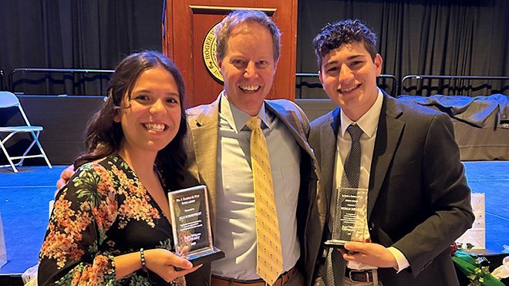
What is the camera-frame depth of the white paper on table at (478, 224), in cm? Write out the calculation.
Opposite edges: (473, 193), (472, 248)
Physical size across the view ≈ 35.3 cm
Size in pixels = sqrt((473 - 472)^2 + (248 - 193)^2) = 55 px
Focal length ≈ 390 px
Depth = focal length * physical size / size in pixels = 390 * 35.3 / 55 = 250.3 cm
